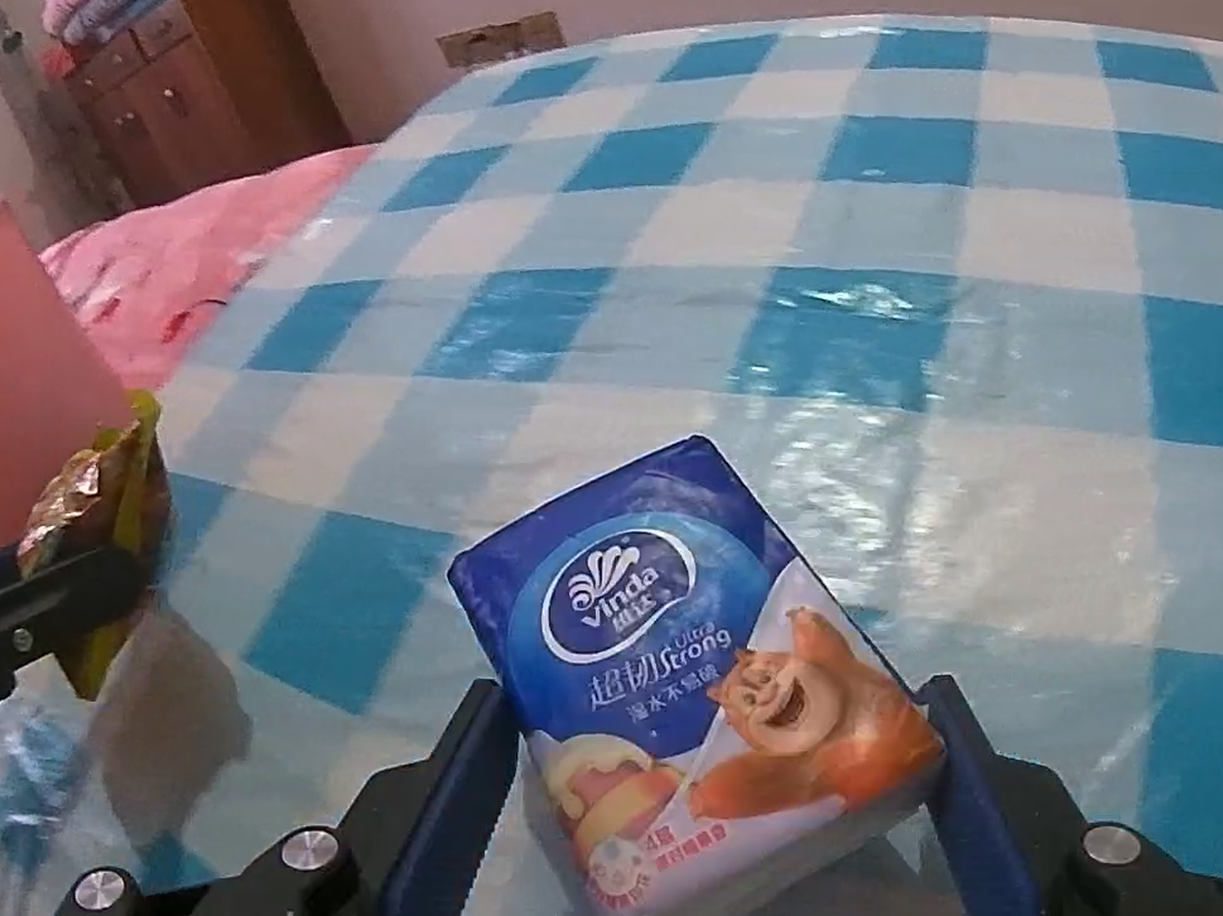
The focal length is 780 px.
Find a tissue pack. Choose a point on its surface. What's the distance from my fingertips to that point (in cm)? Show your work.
Where the fingertips would meet: pixel (731, 712), depth ~ 12.9 cm
Tissue pack: pixel (706, 673), depth ~ 10.7 cm
Ahead = object depth - fingertip depth = 10.7 - 12.9 = -2.2 cm
Right of the fingertips ~ -0.4 cm
Down from the fingertips ~ -1.2 cm
Total distance = sqrt(ahead**2 + right**2 + down**2) = sqrt((-2.2)**2 + (-0.4)**2 + (-1.2)**2) = 2.5 cm
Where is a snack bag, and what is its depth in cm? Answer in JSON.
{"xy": [106, 534], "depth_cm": 14.6}
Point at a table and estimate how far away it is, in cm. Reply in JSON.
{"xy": [1094, 294], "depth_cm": 20.1}
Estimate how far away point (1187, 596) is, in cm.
14.1
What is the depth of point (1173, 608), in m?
0.141
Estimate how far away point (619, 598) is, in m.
0.116
